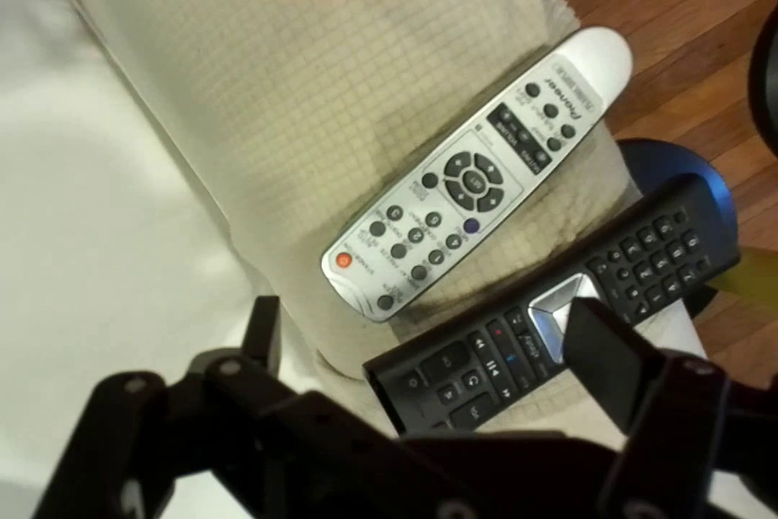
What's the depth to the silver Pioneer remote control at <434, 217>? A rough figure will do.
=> About 25 cm
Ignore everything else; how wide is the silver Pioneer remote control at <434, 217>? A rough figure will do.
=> About 5 cm
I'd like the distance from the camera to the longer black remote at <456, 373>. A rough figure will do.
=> About 25 cm
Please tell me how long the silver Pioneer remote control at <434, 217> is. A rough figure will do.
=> About 17 cm
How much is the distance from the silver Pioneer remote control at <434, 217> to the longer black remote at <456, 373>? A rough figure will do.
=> About 7 cm
